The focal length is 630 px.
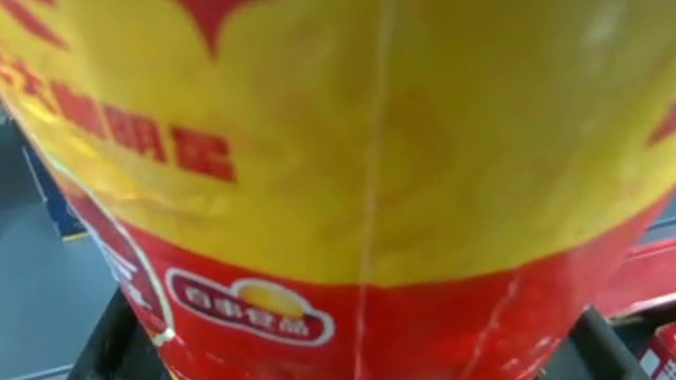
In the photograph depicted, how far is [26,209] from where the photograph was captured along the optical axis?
0.363m

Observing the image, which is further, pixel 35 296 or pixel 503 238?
pixel 35 296

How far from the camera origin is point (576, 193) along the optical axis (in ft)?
0.140

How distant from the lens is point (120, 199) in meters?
0.045

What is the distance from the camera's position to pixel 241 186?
0.040 metres

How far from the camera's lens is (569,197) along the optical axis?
0.043 metres

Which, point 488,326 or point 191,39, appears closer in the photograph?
point 191,39

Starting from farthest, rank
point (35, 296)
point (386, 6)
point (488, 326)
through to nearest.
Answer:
1. point (35, 296)
2. point (488, 326)
3. point (386, 6)

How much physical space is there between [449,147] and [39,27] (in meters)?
0.025

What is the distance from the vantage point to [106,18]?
3.4 cm

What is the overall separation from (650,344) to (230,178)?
753 millimetres

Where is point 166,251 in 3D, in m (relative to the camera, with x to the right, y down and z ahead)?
(-0.013, 0.005, 0.048)

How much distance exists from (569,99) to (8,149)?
0.432m

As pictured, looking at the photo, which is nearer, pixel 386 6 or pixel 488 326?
pixel 386 6

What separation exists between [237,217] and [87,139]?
11 millimetres

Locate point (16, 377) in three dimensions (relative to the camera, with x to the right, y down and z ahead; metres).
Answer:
(-0.153, 0.089, 0.282)

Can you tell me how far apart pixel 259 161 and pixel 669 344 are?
74.2 cm

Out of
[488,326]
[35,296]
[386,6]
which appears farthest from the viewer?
[35,296]

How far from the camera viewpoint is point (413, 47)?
0.109 ft

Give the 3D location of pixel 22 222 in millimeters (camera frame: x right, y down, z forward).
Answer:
(-186, 19, 355)

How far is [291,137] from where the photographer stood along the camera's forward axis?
3.7 cm

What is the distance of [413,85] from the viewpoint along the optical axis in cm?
3.5
